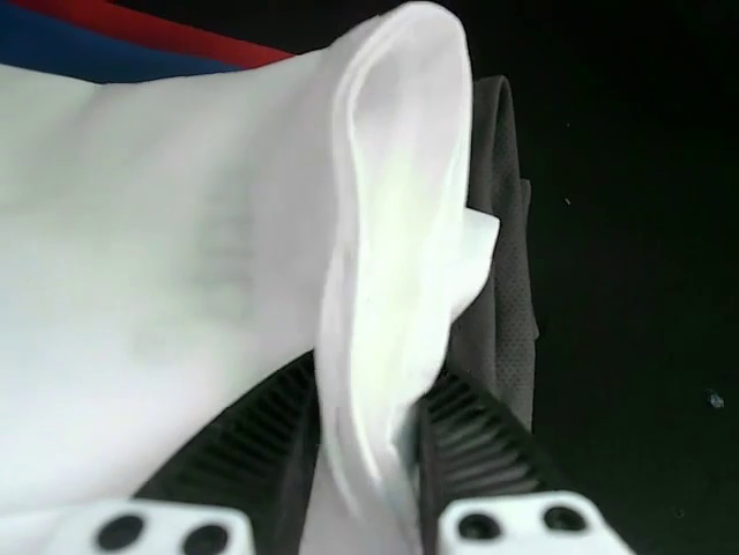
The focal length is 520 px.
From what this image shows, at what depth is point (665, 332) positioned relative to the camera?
0.847 feet

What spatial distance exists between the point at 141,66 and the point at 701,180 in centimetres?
27.1

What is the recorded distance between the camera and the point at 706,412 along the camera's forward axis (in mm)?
260

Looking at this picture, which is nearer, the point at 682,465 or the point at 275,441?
the point at 275,441

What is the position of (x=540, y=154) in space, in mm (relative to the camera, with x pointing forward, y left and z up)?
(249, -84, 54)

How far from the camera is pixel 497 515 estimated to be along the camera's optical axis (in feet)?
0.25

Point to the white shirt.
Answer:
(174,256)

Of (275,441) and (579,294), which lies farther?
(579,294)

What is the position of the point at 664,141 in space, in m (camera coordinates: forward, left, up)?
(0.269, -0.153, 0.065)

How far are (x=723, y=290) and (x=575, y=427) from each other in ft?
0.36

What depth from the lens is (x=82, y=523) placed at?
72mm

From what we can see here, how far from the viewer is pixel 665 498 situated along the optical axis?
250mm

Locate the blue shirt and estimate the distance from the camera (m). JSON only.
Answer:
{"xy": [69, 59], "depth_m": 0.196}

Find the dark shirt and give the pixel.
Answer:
(502, 231)

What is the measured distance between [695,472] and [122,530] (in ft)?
0.90

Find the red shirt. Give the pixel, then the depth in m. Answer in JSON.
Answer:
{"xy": [174, 28], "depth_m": 0.207}

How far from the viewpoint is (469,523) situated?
76mm

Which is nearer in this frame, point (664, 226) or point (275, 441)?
point (275, 441)

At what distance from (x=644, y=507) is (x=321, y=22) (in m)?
0.26

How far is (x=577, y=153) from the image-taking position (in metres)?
0.25

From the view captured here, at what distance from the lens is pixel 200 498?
0.268ft
